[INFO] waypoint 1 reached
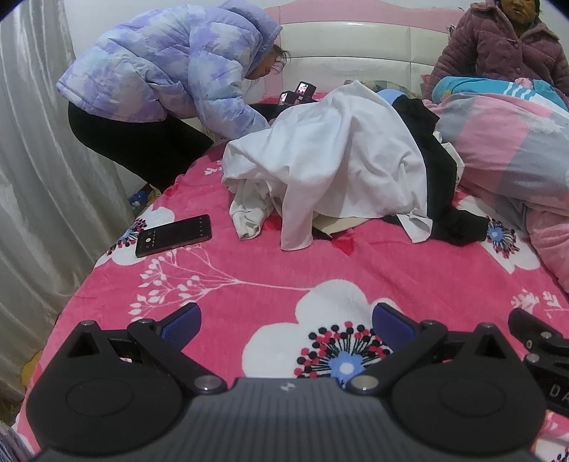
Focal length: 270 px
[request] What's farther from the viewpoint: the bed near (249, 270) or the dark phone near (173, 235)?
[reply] the dark phone
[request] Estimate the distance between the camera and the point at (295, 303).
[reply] ~29.1 cm
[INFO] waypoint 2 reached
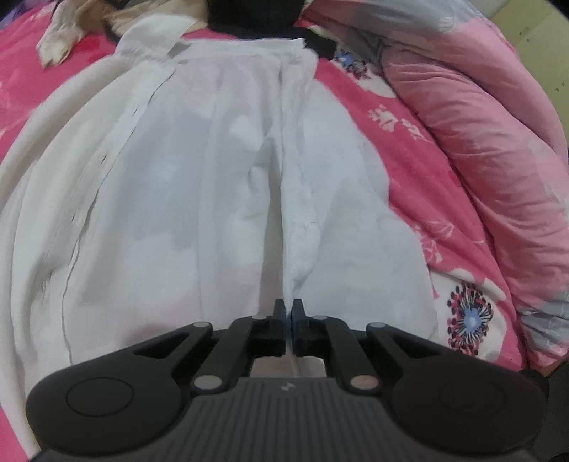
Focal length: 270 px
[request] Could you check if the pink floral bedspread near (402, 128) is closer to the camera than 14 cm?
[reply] nope
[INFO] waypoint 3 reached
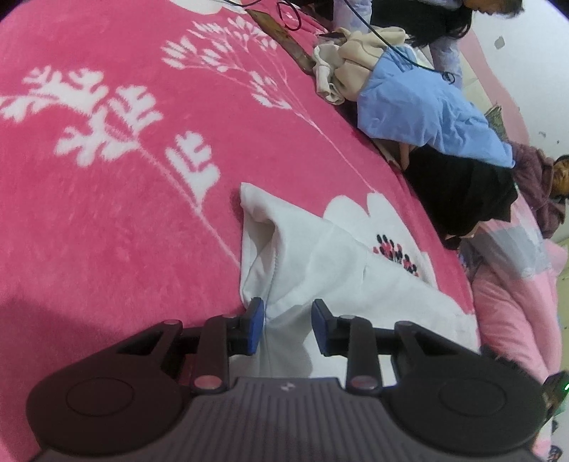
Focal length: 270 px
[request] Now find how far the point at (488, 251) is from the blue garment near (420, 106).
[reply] ~43.5 cm
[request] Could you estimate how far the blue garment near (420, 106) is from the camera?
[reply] ~30.3 cm
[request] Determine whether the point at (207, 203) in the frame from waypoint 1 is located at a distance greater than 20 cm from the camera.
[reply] yep
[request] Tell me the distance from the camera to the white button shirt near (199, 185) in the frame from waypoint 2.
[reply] ~21.4 cm
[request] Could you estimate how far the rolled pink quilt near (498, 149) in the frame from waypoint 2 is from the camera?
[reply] ~32.2 cm
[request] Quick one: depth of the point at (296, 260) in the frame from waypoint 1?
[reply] ~33.5 cm
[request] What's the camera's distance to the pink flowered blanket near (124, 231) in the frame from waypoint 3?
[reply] ~11.3 cm
